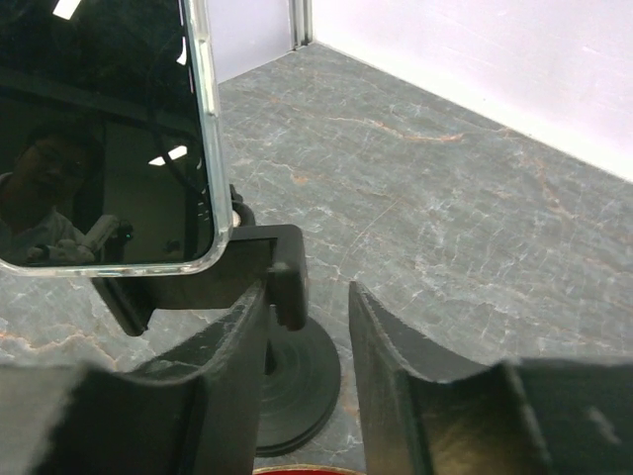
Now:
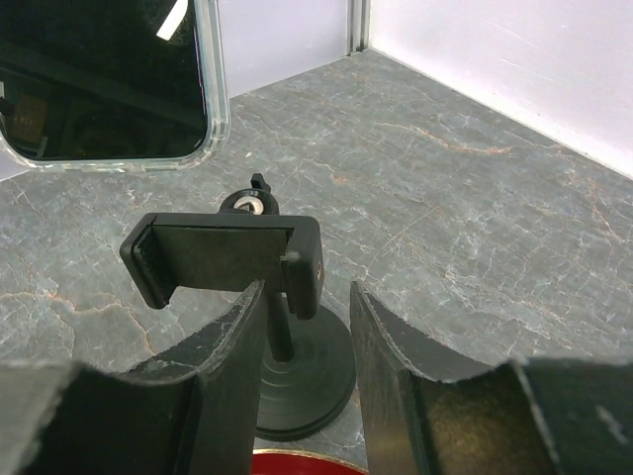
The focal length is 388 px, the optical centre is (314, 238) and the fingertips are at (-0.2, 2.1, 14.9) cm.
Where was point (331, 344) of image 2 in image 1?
[314, 352]
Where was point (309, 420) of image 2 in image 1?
[297, 432]
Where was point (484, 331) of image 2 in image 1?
[457, 317]
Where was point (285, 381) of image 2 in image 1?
[269, 395]
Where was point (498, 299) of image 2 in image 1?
[468, 284]
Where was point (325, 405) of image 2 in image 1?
[312, 415]
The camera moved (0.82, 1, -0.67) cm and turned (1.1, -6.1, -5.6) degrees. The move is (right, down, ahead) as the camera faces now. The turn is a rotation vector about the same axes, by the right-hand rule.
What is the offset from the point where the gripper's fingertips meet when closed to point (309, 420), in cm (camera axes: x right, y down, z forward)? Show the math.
Same point in image 1: (297, 432)
Lens distortion: small
Corrected for the turn = (297, 432) rotated by (-1.1, 6.1, 5.6) degrees = (319, 440)
Disparity in y = 440 - 420 = 20 px
Pixels from centre = 440 - 238 = 202 px
Depth = (focal length * move down - pixels from centre * move ahead) / disparity = (388 * 1 - 202 * (-0.67)) / 20 = (388 - (-135.34)) / 20 = 523.34 / 20 = 26.2 cm
Right of the camera = (x - centre x) * depth / focal length = (309 - 314) * 26.2 / 388 = -0.3 cm
Down from the camera = (y - centre y) * depth / focal length = (420 - 238) * 26.2 / 388 = 12.3 cm
From the fingertips = (right, down, depth) - fingertips = (-0.3, 12.3, 26.2) - (-0.2, 2.1, 14.9) = (-0.1, 10.2, 11.3) cm
Between the fingers? no
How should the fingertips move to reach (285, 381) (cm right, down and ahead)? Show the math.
Same point in image 1: (269, 395)
Lens distortion: small
Corrected for the turn = (269, 395) rotated by (-1.1, 6.1, 5.6) degrees = (295, 399)
Disparity in y = 399 - 381 = 18 px
Pixels from centre = 399 - 238 = 161 px
Depth = (focal length * move down - pixels from centre * move ahead) / disparity = (388 * 1 - 161 * (-0.67)) / 18 = (388 - (-107.87)) / 18 = 495.87 / 18 = 27.5 cm
Right of the camera = (x - centre x) * depth / focal length = (285 - 314) * 27.5 / 388 = -2.1 cm
Down from the camera = (y - centre y) * depth / focal length = (381 - 238) * 27.5 / 388 = 10.1 cm
From the fingertips = (right, down, depth) - fingertips = (-2.1, 10.1, 27.5) - (-0.2, 2.1, 14.9) = (-1.9, 8.0, 12.6) cm
Between the fingers? no
